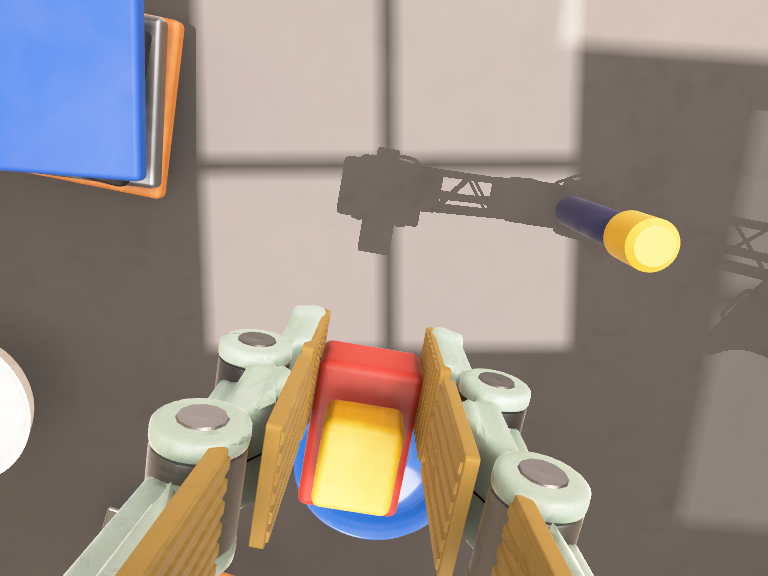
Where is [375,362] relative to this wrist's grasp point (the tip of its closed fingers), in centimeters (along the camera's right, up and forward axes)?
(0.2, 0.6, 0.7)

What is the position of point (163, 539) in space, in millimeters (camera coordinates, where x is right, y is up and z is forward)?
(-34, -38, 93)

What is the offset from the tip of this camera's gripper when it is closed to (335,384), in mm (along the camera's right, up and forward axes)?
(-12, 0, 2)

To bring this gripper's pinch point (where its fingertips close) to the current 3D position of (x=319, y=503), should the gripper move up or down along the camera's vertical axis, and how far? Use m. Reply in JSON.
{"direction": "down", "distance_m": 0.037}

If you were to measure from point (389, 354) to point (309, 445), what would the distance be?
0.042m

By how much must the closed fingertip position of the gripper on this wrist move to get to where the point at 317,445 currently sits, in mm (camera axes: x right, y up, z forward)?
(-18, -22, 8)

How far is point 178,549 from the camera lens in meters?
0.097

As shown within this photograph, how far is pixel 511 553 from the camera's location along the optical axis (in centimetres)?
11.8

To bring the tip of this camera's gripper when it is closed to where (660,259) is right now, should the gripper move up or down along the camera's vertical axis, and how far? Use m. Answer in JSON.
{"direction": "up", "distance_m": 0.046}

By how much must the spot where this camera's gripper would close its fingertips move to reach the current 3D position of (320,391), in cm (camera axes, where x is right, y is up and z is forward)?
(-1.7, -0.3, 0.3)

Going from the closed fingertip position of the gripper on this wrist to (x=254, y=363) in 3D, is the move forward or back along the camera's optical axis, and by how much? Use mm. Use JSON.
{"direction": "back", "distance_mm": 37}

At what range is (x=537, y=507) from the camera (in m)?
0.122

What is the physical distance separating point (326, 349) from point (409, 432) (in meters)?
0.041

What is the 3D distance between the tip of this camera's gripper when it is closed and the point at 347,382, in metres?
0.008

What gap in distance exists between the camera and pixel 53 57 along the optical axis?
363 millimetres

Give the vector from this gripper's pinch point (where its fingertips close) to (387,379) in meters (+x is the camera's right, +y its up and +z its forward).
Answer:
(0.006, 0.001, 0.002)

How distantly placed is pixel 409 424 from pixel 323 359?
0.037 m

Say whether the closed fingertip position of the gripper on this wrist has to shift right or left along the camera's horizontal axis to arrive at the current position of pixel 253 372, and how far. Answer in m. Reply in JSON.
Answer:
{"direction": "left", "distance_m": 0.030}

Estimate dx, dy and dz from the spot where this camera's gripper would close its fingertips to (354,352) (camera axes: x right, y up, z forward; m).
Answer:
(-0.006, 0.009, 0.013)

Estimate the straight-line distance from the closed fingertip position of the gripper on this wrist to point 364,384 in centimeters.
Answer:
0.3
